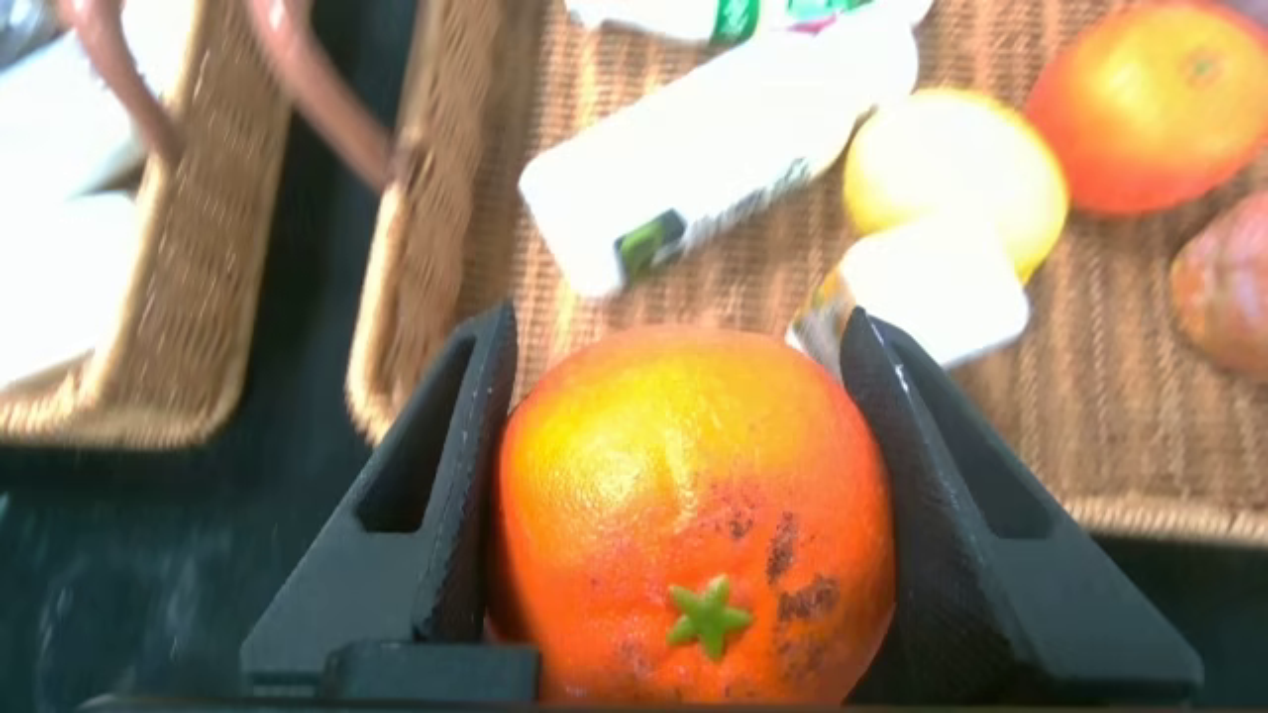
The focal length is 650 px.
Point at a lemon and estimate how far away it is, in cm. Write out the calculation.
Pixel: (948, 155)
Opposite edges: (853, 143), (1067, 207)
Span in pixels = √((1067 - 853)² + (207 - 143)²) = 223 px
True span ≈ 7.4 cm
Distance from the camera = focal length × true span / span in pixels = 650 × 7.4 / 223 = 21.6 cm
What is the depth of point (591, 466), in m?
0.087
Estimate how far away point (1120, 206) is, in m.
0.241
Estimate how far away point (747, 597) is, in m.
0.081
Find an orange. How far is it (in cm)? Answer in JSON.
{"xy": [694, 577], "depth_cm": 8.1}
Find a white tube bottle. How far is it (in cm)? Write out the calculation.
Pixel: (684, 165)
Opposite edges: (545, 241), (912, 37)
Span in pixels = √((912 - 545)² + (241 - 37)²) = 420 px
True span ≈ 15.6 cm
Distance from the camera = focal length × true span / span in pixels = 650 × 15.6 / 420 = 24.1 cm
